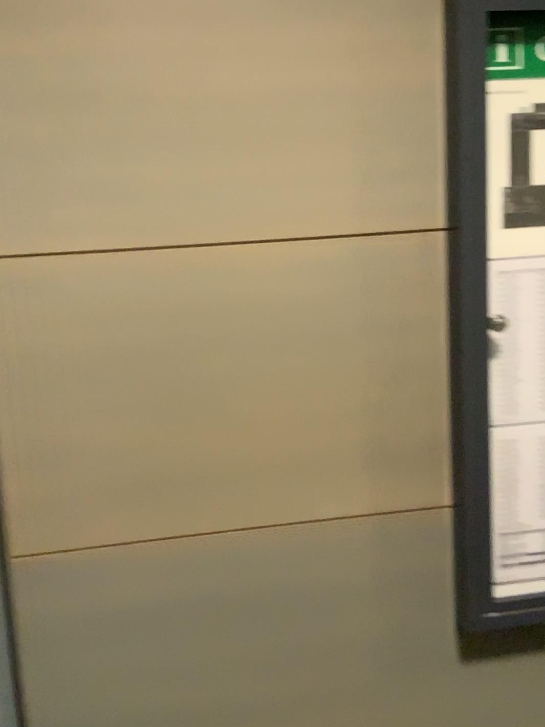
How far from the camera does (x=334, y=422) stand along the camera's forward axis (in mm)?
1460

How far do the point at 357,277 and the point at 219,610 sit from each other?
64cm

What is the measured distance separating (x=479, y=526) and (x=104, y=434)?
68cm

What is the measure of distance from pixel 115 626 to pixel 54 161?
797 millimetres

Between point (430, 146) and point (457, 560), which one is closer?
point (430, 146)

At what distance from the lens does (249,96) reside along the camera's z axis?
4.40 ft

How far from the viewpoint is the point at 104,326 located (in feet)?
4.47

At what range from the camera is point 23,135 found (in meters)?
1.29

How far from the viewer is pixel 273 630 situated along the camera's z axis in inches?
59.1

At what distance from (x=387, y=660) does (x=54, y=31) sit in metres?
1.24

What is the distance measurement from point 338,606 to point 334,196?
74 cm

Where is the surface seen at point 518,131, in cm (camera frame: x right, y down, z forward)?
(43, -40, 143)

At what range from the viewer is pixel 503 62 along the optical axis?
4.60 ft

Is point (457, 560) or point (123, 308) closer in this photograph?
point (123, 308)

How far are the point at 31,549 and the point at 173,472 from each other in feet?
0.88

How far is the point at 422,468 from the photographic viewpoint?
1.50 m

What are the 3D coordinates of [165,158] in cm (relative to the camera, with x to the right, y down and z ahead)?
(-17, -33, 133)

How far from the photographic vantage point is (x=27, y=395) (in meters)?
1.36

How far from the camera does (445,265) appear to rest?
4.68 ft

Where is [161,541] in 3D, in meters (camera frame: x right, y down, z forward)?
(-0.19, 0.31, 1.44)
